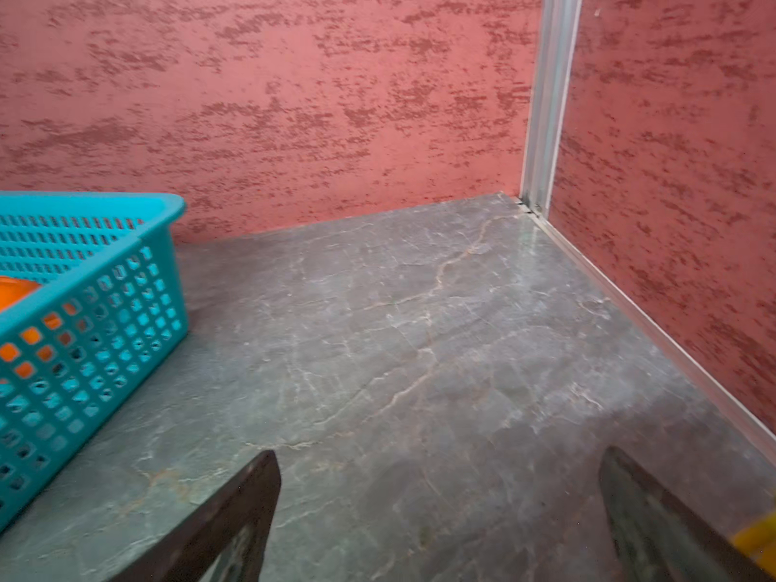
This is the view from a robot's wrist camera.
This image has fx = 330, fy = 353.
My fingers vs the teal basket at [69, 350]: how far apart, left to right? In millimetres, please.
left: 221
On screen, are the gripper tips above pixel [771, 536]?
yes
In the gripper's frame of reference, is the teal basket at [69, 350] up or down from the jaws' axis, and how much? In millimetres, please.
down: 32
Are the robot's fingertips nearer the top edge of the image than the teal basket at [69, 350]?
no
